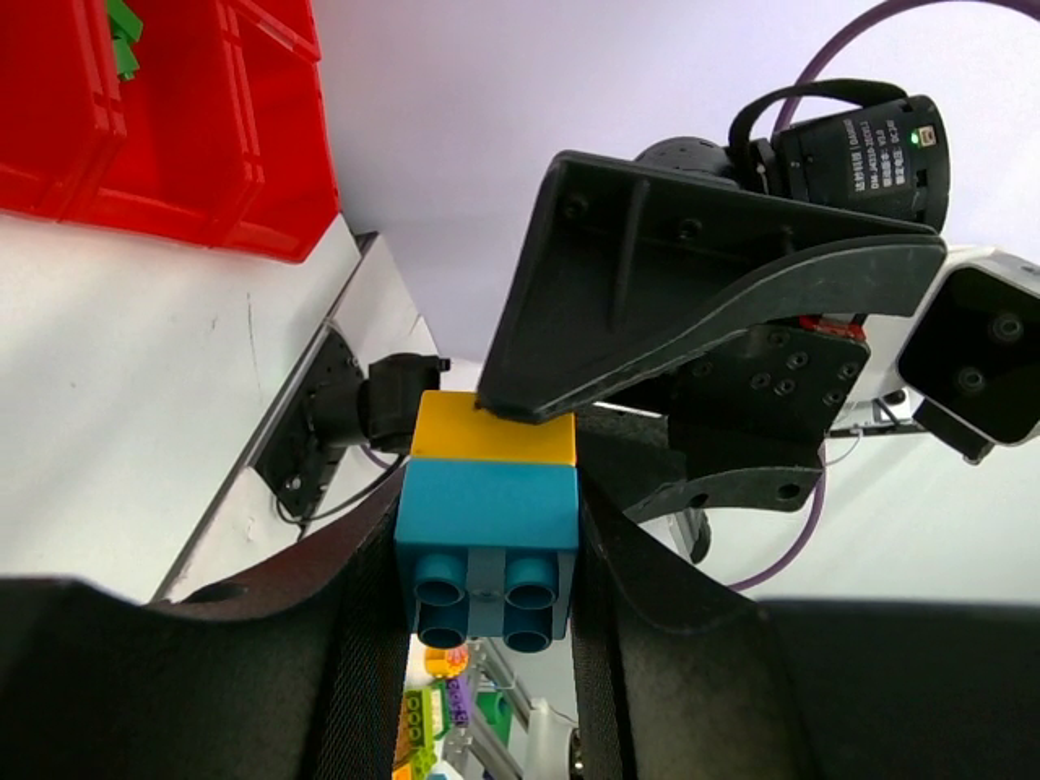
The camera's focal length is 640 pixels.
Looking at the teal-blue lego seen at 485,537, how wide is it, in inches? 1.2 inches
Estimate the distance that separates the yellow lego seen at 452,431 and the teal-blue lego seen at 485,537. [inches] 1.0 inches
